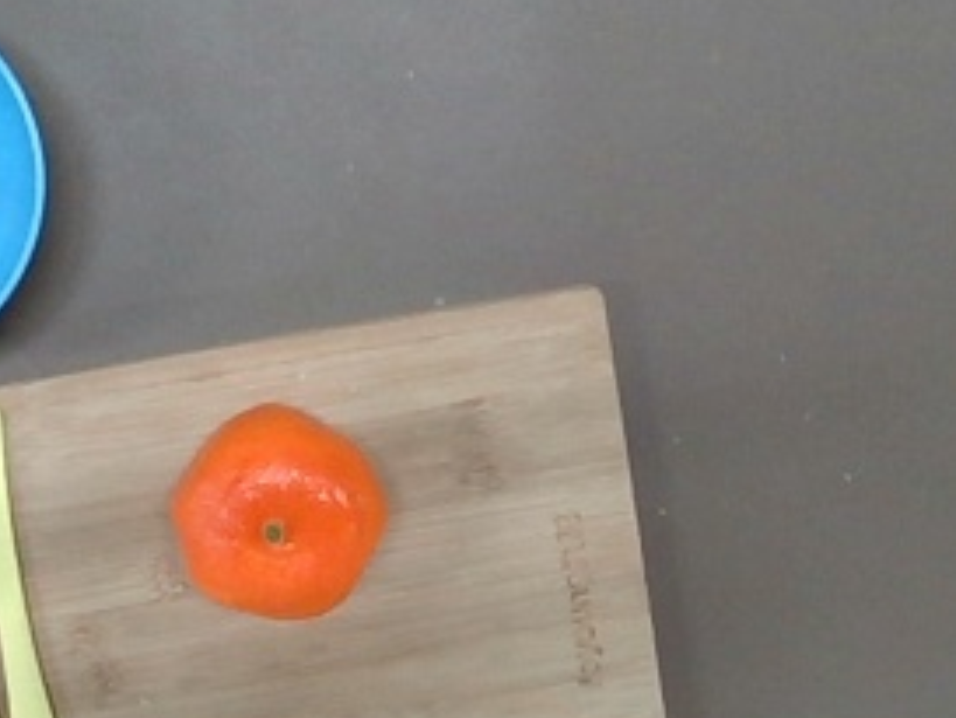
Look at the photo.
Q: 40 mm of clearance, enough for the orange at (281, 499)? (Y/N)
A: N.
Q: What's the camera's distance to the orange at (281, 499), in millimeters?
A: Roughly 453 mm.
